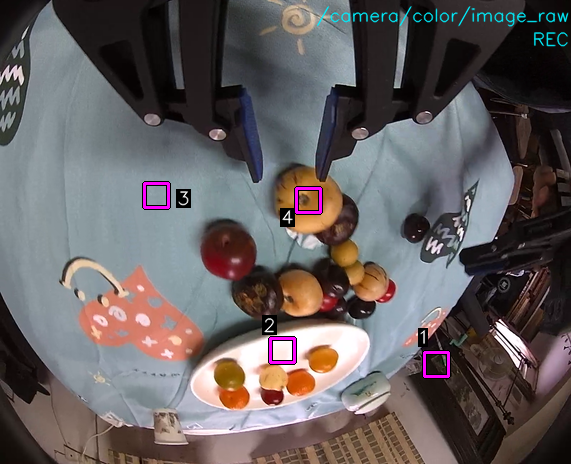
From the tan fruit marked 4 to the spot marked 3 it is 4.1 inches.
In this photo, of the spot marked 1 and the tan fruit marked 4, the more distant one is the spot marked 1.
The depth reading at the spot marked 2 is 9.9 inches.
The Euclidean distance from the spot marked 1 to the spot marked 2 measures 65.7 inches.
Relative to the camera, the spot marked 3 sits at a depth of 5.2 inches.
